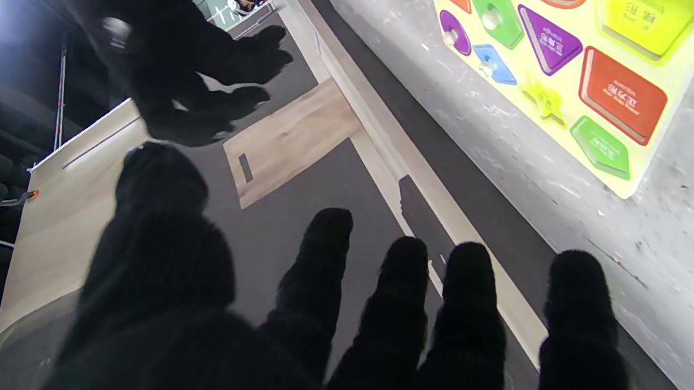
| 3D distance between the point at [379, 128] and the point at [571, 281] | 0.645 meters |
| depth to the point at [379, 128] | 0.739 meters |
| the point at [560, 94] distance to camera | 0.250 meters |
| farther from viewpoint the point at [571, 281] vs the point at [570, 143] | the point at [570, 143] |
